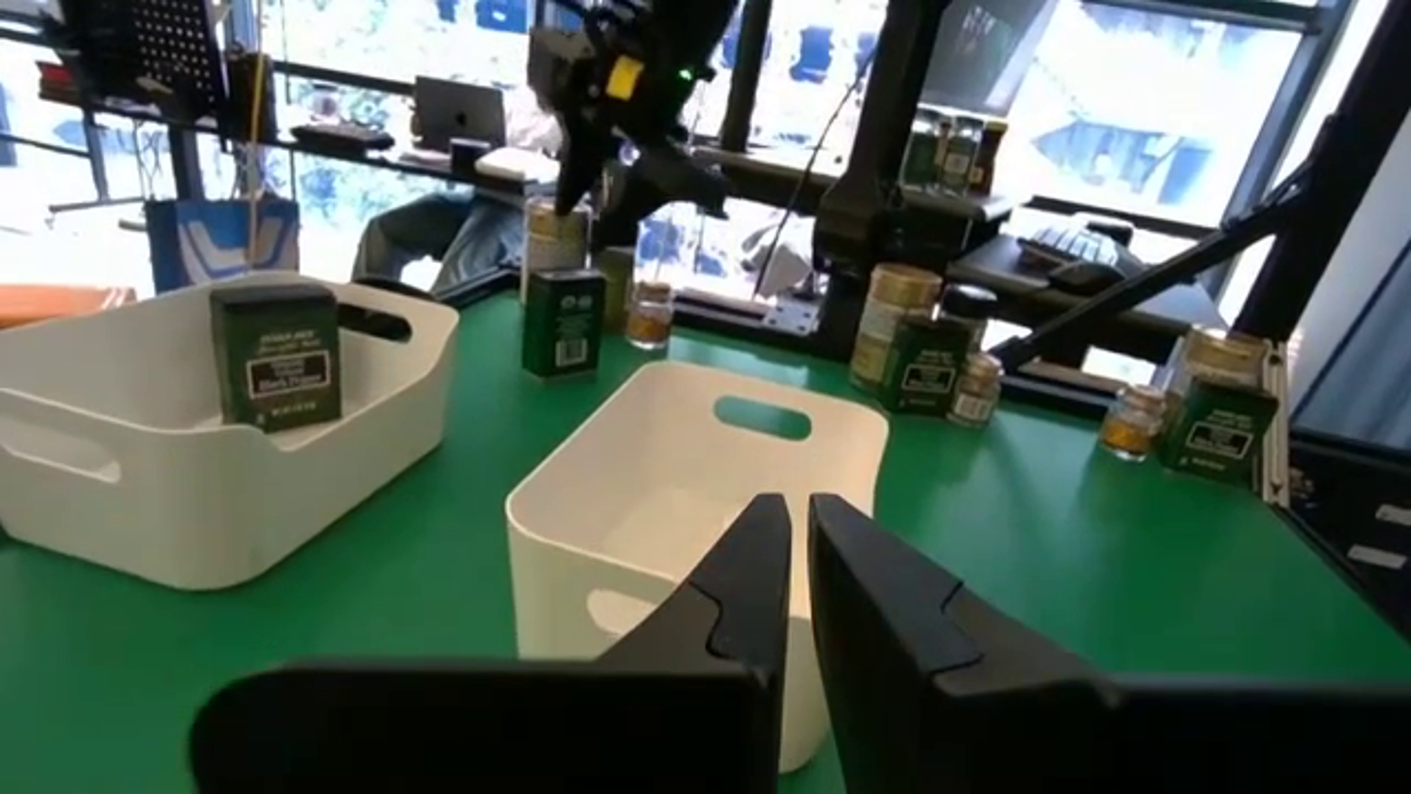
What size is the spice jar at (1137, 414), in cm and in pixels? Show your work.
Physical size ≈ 6.4 cm
Edge pixels: (1118, 454), (1151, 387)
Size in the image = √((1151 − 1118)² + (454 − 387)²) = 75 px
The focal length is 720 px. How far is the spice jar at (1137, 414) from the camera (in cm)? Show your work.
Depth = focal length × physical size ÷ size in the image = 720 × 6.4 ÷ 75 = 61.4 cm
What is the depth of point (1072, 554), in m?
0.449
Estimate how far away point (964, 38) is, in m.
1.070
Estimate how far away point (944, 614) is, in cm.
6.7
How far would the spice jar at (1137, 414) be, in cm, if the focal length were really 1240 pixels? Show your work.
Depth = focal length × physical size ÷ size in the image = 1240 × 6.4 ÷ 75 = 105.8 cm
